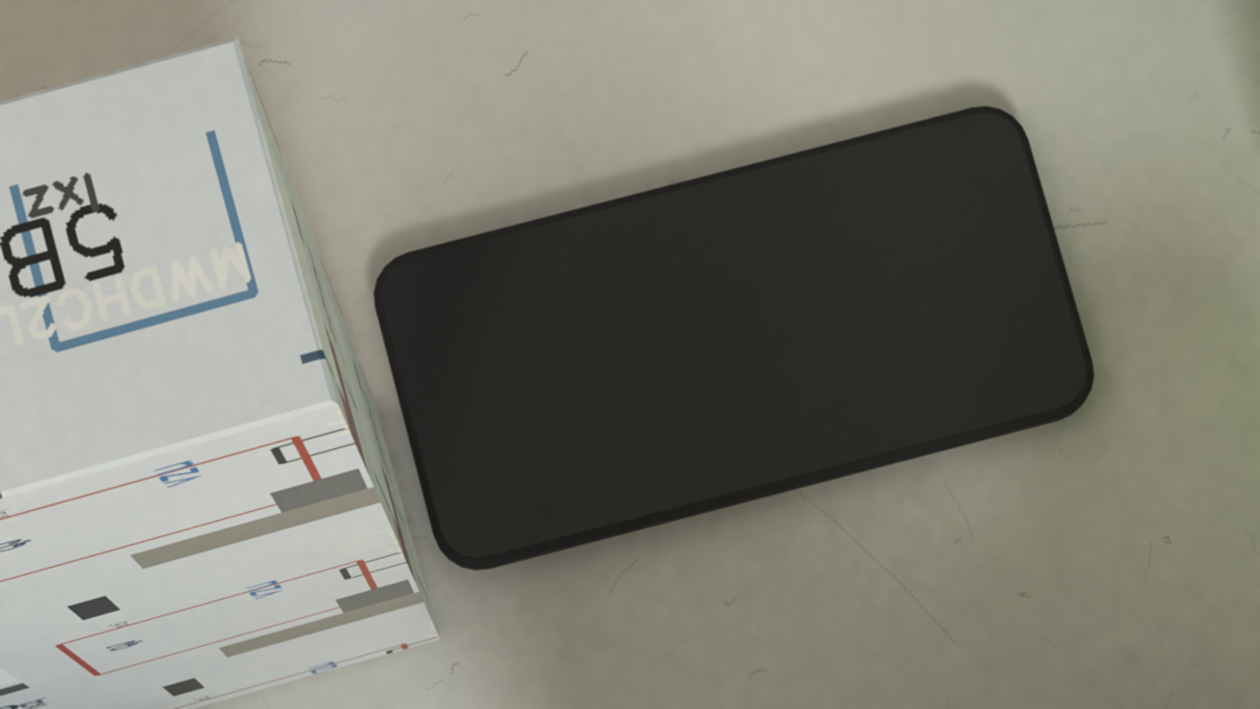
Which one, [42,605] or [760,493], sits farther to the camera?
[760,493]

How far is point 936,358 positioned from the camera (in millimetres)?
886

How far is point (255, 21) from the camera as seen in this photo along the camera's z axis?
0.909 metres

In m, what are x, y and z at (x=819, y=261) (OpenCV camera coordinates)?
(0.042, -0.021, 0.890)

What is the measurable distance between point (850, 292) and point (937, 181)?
32 millimetres

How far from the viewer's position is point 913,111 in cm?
90.5

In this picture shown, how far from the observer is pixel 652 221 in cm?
89.2

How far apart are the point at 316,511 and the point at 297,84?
0.258 m

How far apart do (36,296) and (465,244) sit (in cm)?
31.7

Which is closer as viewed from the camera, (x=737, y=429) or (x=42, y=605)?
(x=42, y=605)

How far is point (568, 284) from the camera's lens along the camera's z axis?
88.9 cm

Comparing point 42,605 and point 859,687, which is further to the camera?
point 859,687

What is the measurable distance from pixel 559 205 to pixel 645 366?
4.4cm

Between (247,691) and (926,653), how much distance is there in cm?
15.1

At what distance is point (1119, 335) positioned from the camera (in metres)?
0.896

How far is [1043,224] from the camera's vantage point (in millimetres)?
892

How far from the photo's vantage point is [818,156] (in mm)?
895

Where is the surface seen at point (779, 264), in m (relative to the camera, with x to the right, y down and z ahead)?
(0.034, -0.020, 0.890)

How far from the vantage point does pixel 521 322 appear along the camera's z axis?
888 millimetres

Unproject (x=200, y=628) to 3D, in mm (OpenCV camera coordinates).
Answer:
(-82, 52, 760)

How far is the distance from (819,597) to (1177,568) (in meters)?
0.080
